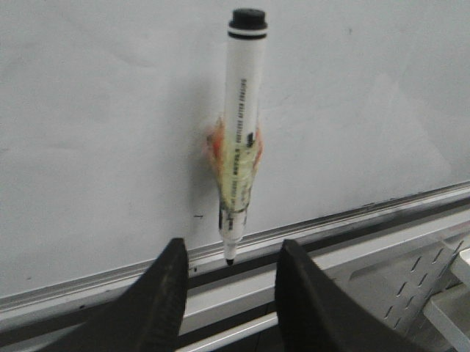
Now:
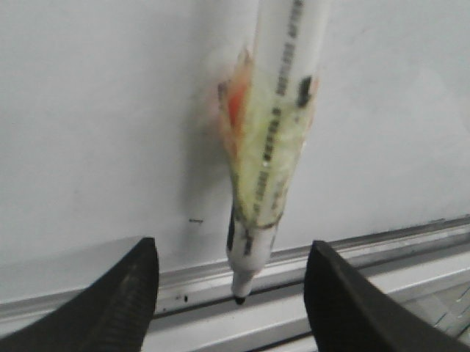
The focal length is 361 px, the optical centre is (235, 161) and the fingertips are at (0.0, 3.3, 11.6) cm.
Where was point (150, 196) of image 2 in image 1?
[171, 202]
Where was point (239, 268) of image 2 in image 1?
[227, 239]
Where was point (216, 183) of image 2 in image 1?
[209, 191]
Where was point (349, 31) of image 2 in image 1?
[277, 99]
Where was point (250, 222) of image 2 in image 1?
[230, 209]
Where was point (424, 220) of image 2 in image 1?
[357, 205]
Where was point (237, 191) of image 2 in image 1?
[221, 193]
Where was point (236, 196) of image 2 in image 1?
[221, 196]
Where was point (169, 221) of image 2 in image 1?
[182, 217]
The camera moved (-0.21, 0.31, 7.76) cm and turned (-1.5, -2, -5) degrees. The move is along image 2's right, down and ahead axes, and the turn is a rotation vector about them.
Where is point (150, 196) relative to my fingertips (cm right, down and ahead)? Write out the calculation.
Match in image 1: (171, 202)
Lens distortion: small
Corrected for the turn = (171, 202) rotated by (1.5, 2, 5) degrees = (181, 187)
Shift in x = 181 − 150 = 31 px
Pixels from centre = 181 − 235 = -54 px
Depth = (focal length × move right − pixels from centre × move ahead) / shift = (361 × (-0.21) − (-54) × 7.76) / 31 = (-75.81 − (-419.04)) / 31 = 343.23 / 31 = 11.1 cm
Right of the camera = (x − centre x) × depth / focal length = (150 − 235) × 11.1 / 361 = -2.6 cm
Down from the camera = (y − centre y) × depth / focal length = (196 − 161) × 11.1 / 361 = 1.1 cm
From the fingertips = (right, down, depth) − fingertips = (-2.6, 1.1, 11.1) − (0.0, 3.3, 11.6) = (-2.6, -2.2, -0.5) cm
Would closing now pinch that exact spot? no
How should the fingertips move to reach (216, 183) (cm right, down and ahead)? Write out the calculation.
Match in image 1: (209, 191)
Lens distortion: small
Corrected for the turn = (209, 191) rotated by (1.5, 2, 5) degrees = (220, 180)
Shift in x = 220 − 216 = 4 px, too small to triangulate
Estimated depth ≈ 11.9 cm
Right of the camera = (x − centre x) × depth / focal length = (216 − 235) × 11.9 / 361 = -0.6 cm
Down from the camera = (y − centre y) × depth / focal length = (183 − 161) × 11.9 / 361 = 0.7 cm
From the fingertips = (right, down, depth) − fingertips = (-0.6, 0.7, 11.9) − (0.0, 3.3, 11.6) = (-0.6, -2.6, 0.3) cm
Would closing now pinch that exact spot? no
